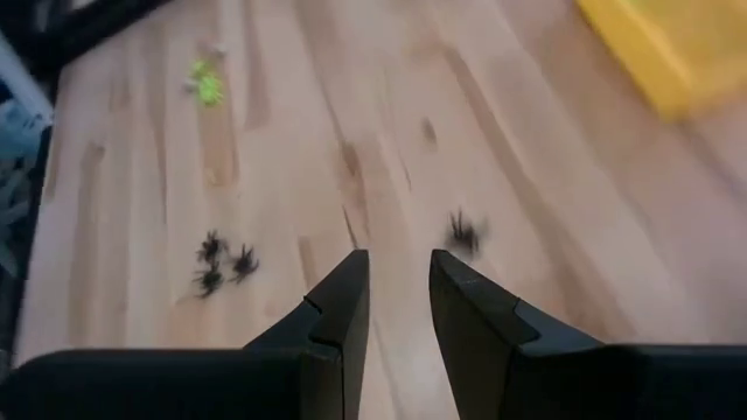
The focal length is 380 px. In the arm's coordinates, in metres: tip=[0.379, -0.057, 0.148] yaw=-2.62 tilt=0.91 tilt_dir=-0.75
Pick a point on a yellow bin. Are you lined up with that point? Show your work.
Yellow bin: at (702, 33)
Going straight down, the gripper lands at: (473, 345)
Offset right in the image ~ 0.173 m
Offset up in the image ~ 0.182 m
Image right, in the arm's axes = (cos(yaw), sin(yaw)) = (cos(-2.62), sin(-2.62)) = (-0.867, -0.498)
Image up, in the arm's axes = (-sin(yaw), cos(yaw)) = (0.498, -0.867)
Move = offset right * image right + offset up * image up = 0.173 * (-0.867, -0.498) + 0.182 * (0.498, -0.867) = (-0.059, -0.244) m
Target = tip + move = (0.379, -0.057) + (-0.059, -0.244) = (0.320, -0.301) m
Distance to move = sqrt((-0.059)**2 + (-0.244)**2) = 0.251 m
Lined up (within 0.02 m)? 0.251 >= 0.02, so no
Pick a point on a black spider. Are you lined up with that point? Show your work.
Black spider: at (214, 244)
Going straight down, the gripper lands at: (473, 345)
Offset right in the image ~ -0.208 m
Offset up in the image ~ 0.092 m
Image right, in the arm's axes = (cos(yaw), sin(yaw)) = (cos(-2.62), sin(-2.62)) = (-0.867, -0.498)
Image up, in the arm's axes = (-sin(yaw), cos(yaw)) = (0.498, -0.867)
Move = offset right * image right + offset up * image up = -0.208 * (-0.867, -0.498) + 0.092 * (0.498, -0.867) = (0.226, 0.024) m
Target = tip + move = (0.379, -0.057) + (0.226, 0.024) = (0.605, -0.033) m
Distance to move = sqrt(0.226**2 + 0.024**2) = 0.227 m
Lined up (within 0.02 m)? 0.227 >= 0.02, so no
